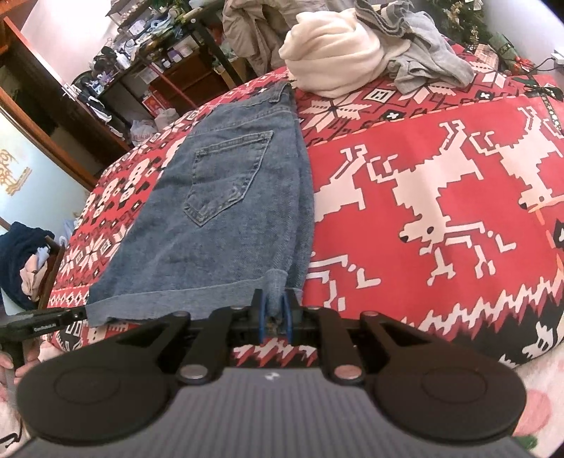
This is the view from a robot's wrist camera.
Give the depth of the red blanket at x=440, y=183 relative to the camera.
182 mm.
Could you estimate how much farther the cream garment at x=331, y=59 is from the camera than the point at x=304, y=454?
245 mm.
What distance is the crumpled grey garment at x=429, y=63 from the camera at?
234 mm.
